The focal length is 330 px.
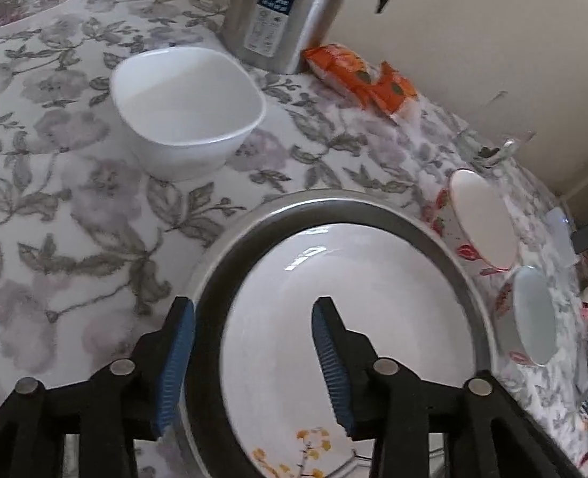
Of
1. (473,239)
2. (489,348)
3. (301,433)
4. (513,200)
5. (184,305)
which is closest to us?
(184,305)

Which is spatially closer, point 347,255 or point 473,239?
point 347,255

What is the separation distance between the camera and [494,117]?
0.381 m

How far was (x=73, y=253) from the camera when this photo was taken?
0.187 meters

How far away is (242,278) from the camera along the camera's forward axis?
0.173 m

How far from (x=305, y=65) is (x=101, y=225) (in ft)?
0.993

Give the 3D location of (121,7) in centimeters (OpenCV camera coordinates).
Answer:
(-22.6, -31.9, 31.9)

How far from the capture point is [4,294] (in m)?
0.153

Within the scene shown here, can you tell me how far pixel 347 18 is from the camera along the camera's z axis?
421mm

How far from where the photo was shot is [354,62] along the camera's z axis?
0.360 metres

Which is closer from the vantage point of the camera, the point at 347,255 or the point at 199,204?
the point at 347,255

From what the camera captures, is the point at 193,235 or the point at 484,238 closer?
the point at 193,235

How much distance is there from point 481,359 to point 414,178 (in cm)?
21.9

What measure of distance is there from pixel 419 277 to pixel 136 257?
201 millimetres

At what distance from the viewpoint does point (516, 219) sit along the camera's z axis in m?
0.434

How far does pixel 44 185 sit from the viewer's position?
19.4cm

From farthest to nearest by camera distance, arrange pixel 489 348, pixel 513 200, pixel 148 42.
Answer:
pixel 513 200 > pixel 148 42 > pixel 489 348

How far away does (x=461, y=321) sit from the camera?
21.6 centimetres

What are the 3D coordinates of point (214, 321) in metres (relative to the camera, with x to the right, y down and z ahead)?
(-0.039, 0.041, 0.155)

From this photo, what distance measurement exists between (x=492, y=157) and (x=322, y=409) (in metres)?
0.413

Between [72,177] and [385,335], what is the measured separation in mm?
262

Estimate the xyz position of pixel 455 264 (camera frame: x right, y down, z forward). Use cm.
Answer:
(12.9, 2.1, 23.8)

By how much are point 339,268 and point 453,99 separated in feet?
1.558
